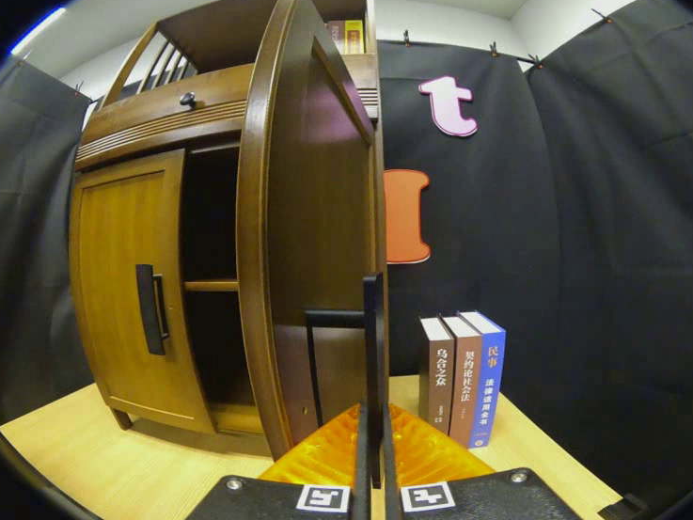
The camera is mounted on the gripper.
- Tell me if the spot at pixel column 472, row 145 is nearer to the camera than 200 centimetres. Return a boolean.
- true
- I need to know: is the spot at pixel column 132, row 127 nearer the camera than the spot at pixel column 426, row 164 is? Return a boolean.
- true
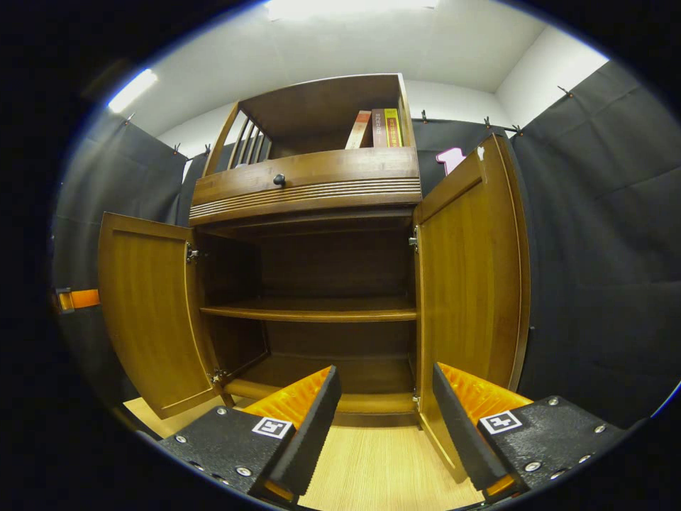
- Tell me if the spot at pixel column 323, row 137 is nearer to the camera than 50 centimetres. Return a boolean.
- false
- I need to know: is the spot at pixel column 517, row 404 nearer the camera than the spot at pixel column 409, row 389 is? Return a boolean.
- true
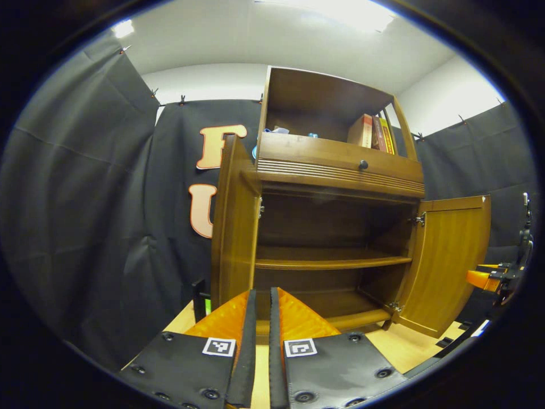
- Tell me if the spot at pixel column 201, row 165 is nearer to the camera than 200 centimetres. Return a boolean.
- true
